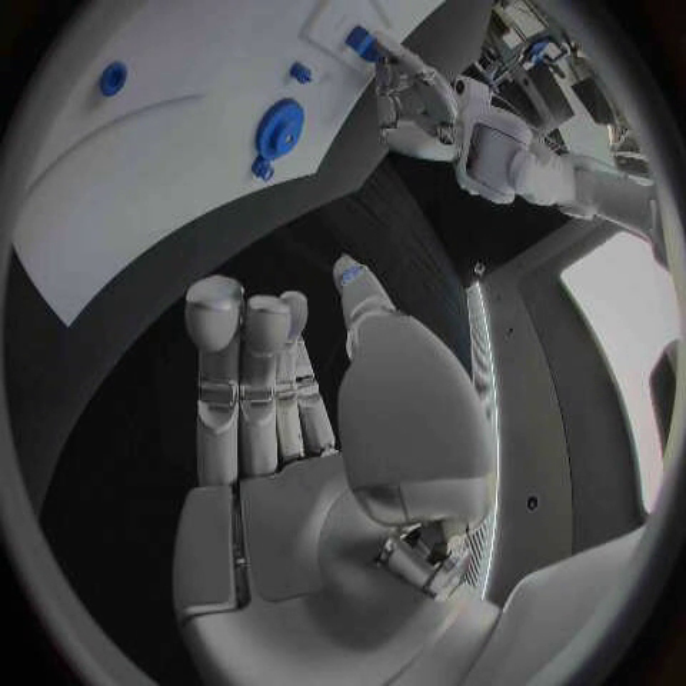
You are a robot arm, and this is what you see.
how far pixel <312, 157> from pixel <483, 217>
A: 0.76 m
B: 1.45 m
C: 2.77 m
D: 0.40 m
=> C
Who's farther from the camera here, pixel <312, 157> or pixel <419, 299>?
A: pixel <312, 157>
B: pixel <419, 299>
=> B
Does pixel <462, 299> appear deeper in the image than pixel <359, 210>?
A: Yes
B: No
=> A
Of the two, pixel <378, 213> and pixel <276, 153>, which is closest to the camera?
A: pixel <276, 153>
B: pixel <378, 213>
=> A
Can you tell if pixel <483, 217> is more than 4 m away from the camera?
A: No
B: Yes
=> A
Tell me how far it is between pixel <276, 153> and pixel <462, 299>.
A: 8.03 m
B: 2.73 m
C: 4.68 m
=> B
